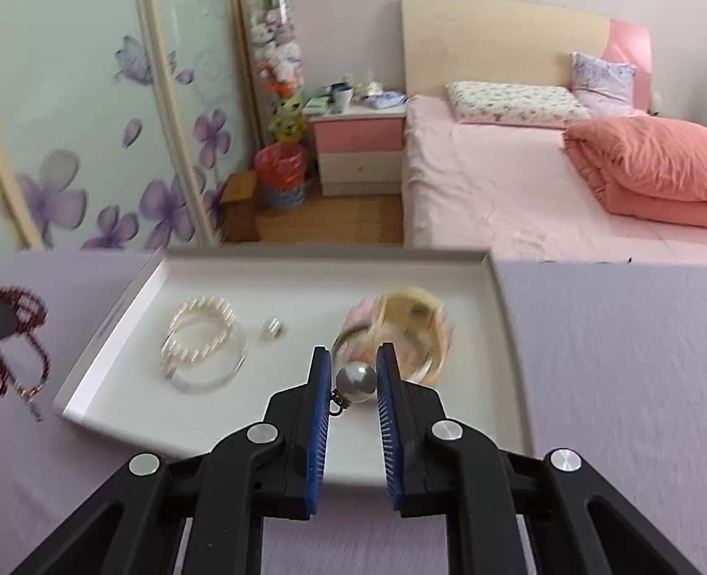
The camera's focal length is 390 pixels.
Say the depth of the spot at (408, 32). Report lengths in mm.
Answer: 1674 millimeters
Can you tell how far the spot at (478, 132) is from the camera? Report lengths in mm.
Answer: 1473 millimeters
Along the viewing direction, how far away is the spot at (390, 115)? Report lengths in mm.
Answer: 1718 millimeters
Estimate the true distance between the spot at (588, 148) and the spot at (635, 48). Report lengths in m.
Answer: 1.196 meters
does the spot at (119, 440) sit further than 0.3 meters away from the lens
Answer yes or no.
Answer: No
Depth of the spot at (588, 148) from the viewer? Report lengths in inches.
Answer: 44.7 inches
